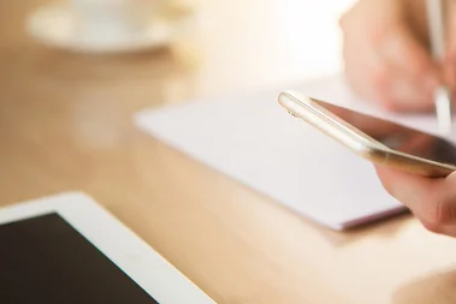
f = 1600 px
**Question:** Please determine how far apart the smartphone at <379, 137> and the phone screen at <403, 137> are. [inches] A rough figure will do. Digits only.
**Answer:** 1

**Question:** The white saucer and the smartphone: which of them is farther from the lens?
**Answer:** white saucer

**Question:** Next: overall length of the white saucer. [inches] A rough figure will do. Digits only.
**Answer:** 5

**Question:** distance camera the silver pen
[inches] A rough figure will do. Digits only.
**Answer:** 46

